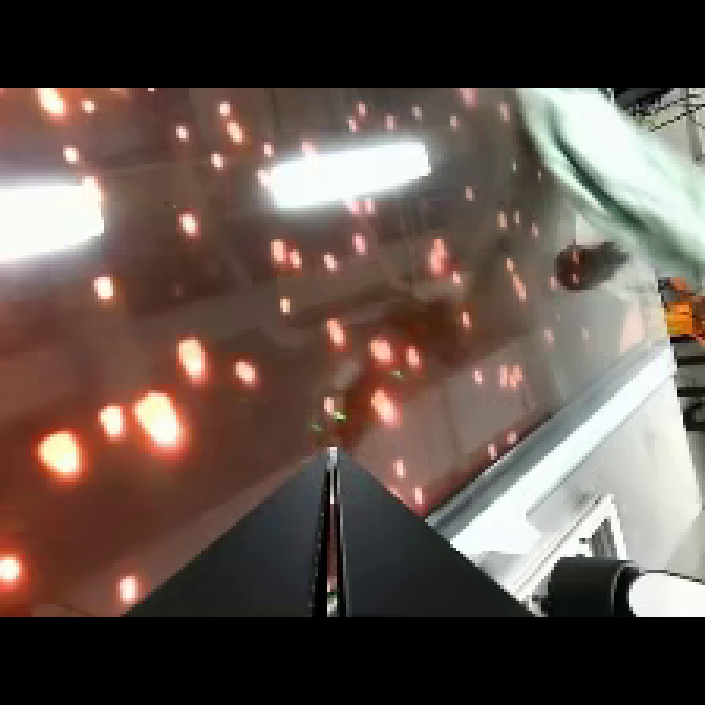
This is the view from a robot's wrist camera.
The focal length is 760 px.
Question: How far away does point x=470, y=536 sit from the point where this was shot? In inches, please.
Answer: approximately 29.2 in

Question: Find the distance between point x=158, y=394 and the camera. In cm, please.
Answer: approximately 49.7 cm

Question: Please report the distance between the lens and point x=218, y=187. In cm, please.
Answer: approximately 55.0 cm

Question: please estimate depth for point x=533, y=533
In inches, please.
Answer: approximately 32.7 in

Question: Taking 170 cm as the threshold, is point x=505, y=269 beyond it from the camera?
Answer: nope

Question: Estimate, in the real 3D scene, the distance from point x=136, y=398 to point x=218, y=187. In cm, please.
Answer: approximately 17.0 cm

